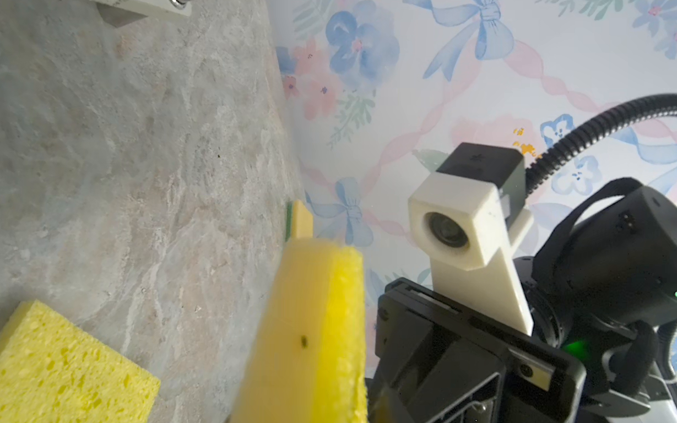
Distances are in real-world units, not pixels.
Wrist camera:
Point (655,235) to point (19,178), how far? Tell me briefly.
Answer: Estimated: 35.3 cm.
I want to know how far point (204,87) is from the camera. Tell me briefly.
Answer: 42.0 cm, roughly.
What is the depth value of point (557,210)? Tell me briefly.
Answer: Roughly 68.6 cm from the viewpoint.
